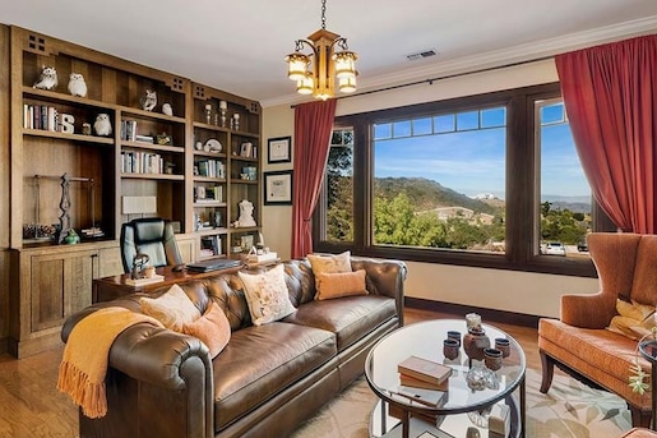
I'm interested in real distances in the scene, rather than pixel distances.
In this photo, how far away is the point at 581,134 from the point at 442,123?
1.44 m

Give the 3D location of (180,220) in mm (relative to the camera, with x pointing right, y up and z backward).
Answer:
(-1852, -7, -4717)

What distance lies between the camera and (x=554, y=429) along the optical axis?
2.13 meters

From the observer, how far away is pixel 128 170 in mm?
4152

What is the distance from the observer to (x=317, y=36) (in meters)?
2.33

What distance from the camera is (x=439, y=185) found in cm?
443

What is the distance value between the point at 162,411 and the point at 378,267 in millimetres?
2179

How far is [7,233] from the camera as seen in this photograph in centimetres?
323

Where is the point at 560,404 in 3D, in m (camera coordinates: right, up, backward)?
(1.46, -1.16, -2.39)

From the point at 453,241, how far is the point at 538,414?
7.40 feet

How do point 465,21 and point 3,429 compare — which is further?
point 465,21

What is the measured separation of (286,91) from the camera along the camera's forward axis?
5.19 metres

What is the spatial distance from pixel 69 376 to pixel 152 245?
73.1 inches

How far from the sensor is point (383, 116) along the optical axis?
4617mm

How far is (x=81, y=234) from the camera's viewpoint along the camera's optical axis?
13.0 feet

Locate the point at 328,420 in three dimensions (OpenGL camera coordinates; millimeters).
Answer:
(1, -1175, -2248)

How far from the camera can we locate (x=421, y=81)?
427 centimetres

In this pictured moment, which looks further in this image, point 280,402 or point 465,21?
point 465,21

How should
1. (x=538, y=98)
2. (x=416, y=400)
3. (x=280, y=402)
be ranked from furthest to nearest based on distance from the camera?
(x=538, y=98)
(x=280, y=402)
(x=416, y=400)

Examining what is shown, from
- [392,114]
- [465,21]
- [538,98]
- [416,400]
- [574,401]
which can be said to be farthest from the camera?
[392,114]

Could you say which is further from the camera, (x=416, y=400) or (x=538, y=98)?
(x=538, y=98)

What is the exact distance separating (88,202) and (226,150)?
1872 millimetres

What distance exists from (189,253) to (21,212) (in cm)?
175
